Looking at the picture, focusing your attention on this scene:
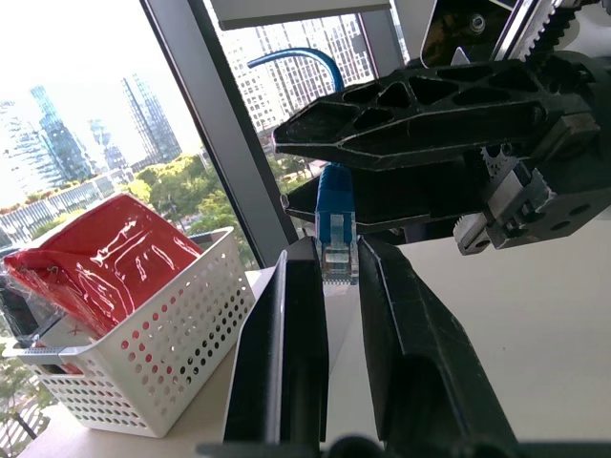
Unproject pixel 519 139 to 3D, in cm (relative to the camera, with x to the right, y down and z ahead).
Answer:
(5.6, -2.4, 9.8)

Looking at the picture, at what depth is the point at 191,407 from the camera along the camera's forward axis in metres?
0.39

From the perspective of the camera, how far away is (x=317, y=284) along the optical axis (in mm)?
73

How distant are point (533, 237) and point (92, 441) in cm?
46.1

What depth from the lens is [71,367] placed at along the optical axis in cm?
32.9

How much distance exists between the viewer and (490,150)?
113 millimetres

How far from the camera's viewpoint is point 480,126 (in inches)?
3.55

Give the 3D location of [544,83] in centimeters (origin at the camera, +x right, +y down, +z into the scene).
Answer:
(6.4, -3.9, 10.0)

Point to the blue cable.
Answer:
(336, 215)

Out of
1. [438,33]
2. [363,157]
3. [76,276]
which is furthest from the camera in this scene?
[76,276]

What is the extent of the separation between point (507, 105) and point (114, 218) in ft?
1.45

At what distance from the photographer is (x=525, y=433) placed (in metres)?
0.25

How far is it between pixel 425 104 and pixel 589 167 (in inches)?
1.85

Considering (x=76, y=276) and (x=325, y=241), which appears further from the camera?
(x=76, y=276)

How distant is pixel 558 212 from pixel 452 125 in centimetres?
4.3

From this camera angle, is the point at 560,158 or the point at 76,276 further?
the point at 76,276

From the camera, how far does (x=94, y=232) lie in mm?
410

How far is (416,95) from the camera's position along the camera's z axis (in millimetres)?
91
